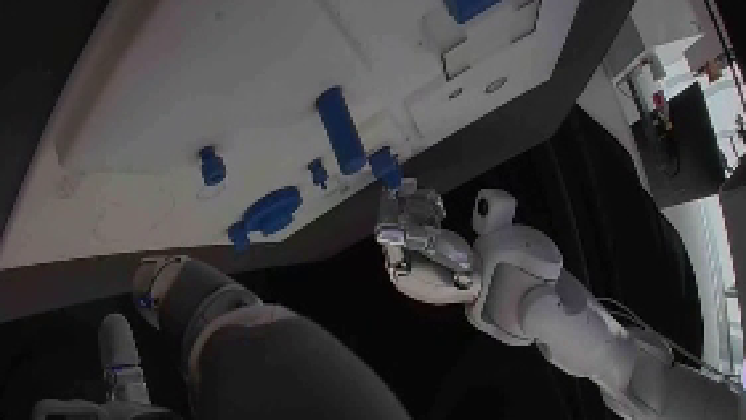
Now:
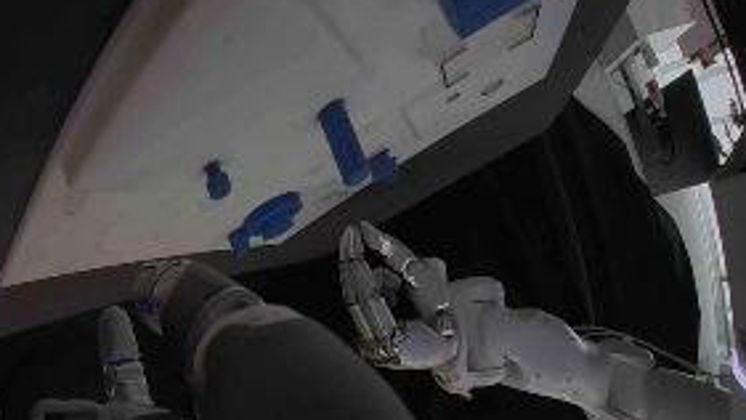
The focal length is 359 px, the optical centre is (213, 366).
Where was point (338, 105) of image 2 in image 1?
[335, 92]
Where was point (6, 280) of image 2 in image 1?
[1, 264]
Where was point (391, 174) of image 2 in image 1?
[393, 172]
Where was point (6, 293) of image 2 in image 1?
[1, 277]
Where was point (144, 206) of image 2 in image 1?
[140, 192]
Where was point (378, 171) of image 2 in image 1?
[379, 169]
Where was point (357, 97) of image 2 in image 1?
[355, 85]
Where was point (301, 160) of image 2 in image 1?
[299, 152]
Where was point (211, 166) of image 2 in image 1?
[205, 150]
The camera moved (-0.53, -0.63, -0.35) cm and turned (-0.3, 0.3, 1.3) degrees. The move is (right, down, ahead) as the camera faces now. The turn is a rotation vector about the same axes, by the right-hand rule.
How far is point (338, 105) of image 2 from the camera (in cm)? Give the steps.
Match in image 1: (335, 92)
Lens distortion: too large to triangulate
Depth ≈ 16.3 cm
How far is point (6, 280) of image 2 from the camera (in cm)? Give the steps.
Match in image 1: (1, 264)
Lens distortion: too large to triangulate
Depth ≈ 20.0 cm
